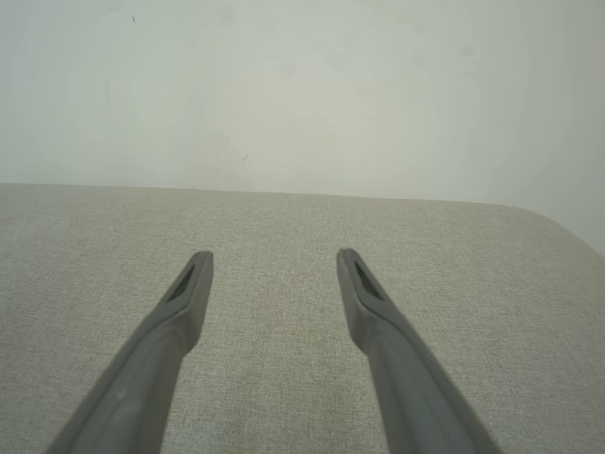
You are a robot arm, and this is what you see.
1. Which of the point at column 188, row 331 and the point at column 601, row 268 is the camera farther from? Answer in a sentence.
In this photo, of the point at column 188, row 331 and the point at column 601, row 268, the more distant one is the point at column 601, row 268.
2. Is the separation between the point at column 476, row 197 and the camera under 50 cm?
Nope.
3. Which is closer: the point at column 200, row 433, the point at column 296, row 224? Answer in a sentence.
Out of the point at column 200, row 433 and the point at column 296, row 224, closest to the camera is the point at column 200, row 433.
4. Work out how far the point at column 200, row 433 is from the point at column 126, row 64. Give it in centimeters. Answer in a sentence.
The distance separating the point at column 200, row 433 and the point at column 126, row 64 is roughly 65.7 cm.
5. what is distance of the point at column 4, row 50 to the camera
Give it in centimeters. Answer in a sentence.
From where the picture was taken, the point at column 4, row 50 is about 57.7 cm away.
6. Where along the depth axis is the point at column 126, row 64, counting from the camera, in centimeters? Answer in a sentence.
Looking through the camera, the point at column 126, row 64 is about 58.2 cm away.
